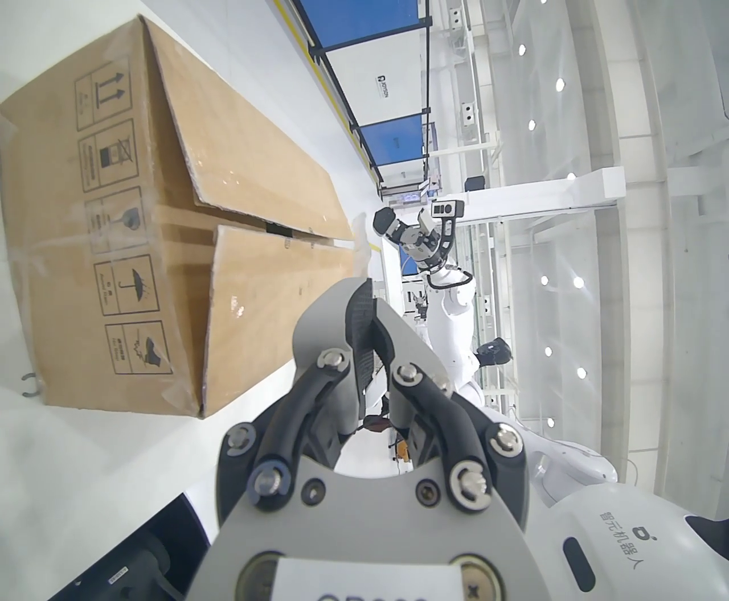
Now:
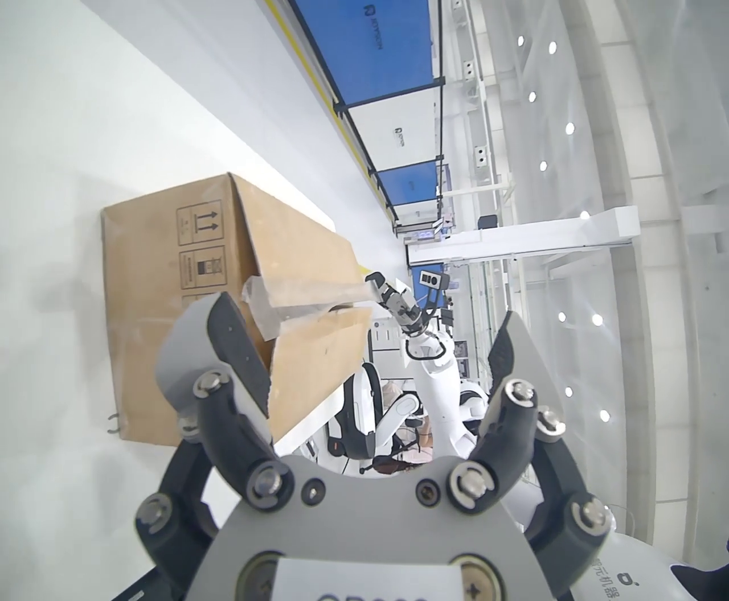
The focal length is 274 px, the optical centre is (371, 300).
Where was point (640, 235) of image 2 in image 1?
[625, 196]
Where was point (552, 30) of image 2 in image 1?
out of view
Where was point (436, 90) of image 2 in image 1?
[422, 36]
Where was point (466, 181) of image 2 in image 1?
[452, 141]
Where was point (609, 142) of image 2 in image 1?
[599, 99]
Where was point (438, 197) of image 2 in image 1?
[424, 156]
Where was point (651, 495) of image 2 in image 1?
[624, 445]
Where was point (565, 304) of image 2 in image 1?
[548, 268]
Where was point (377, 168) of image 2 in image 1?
[360, 122]
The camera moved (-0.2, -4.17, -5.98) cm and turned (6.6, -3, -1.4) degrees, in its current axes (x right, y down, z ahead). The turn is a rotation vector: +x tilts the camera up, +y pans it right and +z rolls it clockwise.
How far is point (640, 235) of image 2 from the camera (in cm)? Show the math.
In image 1: (625, 196)
Lens distortion: too large to triangulate
Depth by eye ≈ 393.2 cm
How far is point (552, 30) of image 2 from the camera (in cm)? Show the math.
In image 1: out of view, so can't triangulate
Depth by eye ≈ 442.5 cm
